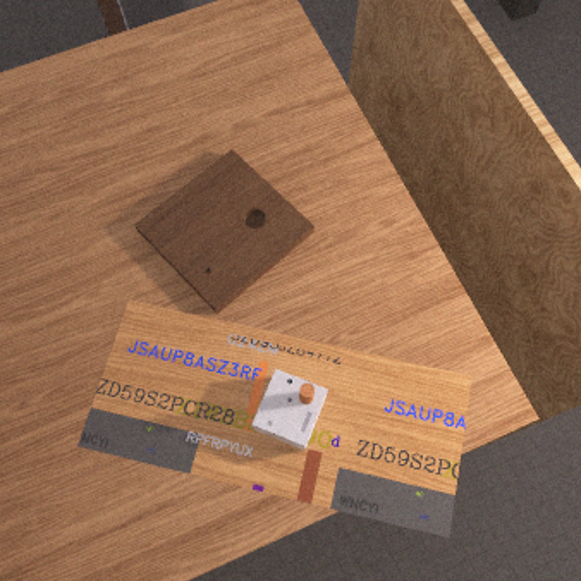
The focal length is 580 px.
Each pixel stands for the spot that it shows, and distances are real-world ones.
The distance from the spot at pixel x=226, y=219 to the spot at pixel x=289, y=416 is 34.1 centimetres.
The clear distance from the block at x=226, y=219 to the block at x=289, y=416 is 13.6 centimetres.
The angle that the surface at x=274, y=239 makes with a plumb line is 90°.
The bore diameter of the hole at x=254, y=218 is 3.6 centimetres.
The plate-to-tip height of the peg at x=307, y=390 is 4.8 centimetres.
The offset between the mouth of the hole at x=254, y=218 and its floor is 1.6 centimetres.
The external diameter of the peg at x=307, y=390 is 2.0 centimetres.
